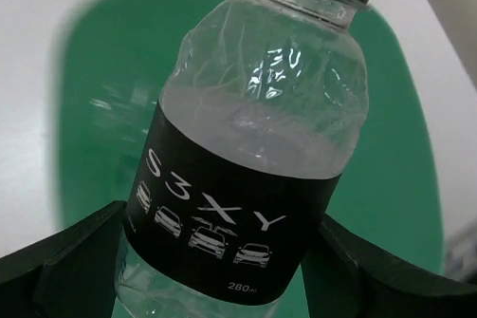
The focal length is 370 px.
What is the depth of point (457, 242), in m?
0.533
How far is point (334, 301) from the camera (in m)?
0.103
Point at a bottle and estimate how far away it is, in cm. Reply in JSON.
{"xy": [261, 113], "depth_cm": 8.9}
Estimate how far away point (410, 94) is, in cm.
23.3
